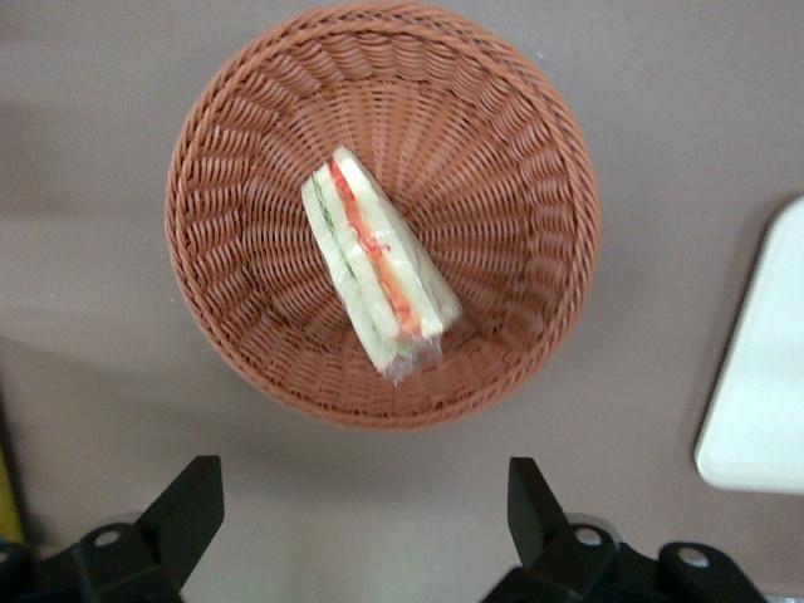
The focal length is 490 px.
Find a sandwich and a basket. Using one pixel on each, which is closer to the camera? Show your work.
Sandwich: pixel (374, 264), depth ~ 29.1 cm
Basket: pixel (528, 165), depth ~ 33.7 cm
Compare the depths: 29.1 < 33.7
Answer: sandwich
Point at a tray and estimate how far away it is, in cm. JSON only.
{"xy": [760, 391], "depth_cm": 41.6}
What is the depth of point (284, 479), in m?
0.47
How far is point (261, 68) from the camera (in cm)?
29.7
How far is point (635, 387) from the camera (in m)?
0.42
